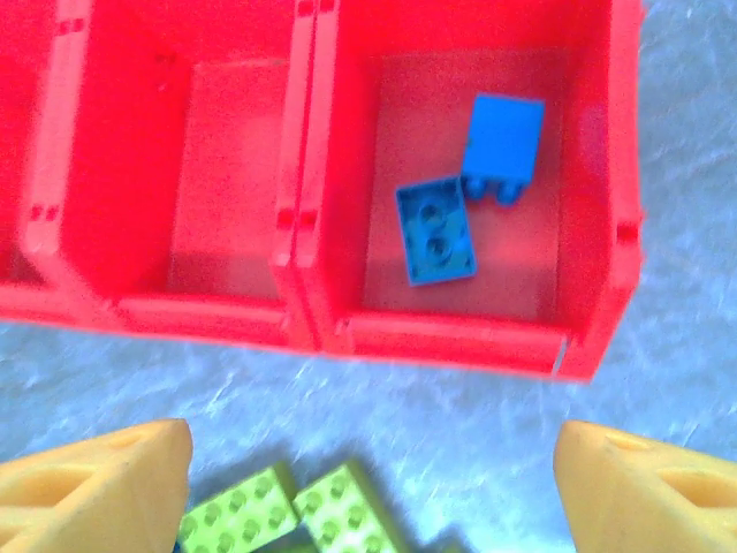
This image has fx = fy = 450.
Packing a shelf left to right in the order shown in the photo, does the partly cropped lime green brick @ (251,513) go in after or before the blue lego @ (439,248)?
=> before
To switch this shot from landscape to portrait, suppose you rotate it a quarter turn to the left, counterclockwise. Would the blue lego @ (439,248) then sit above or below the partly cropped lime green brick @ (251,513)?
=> above
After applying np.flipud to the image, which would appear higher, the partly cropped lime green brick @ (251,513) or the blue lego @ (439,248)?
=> the partly cropped lime green brick
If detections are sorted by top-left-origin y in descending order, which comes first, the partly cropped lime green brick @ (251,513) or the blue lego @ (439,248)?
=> the partly cropped lime green brick
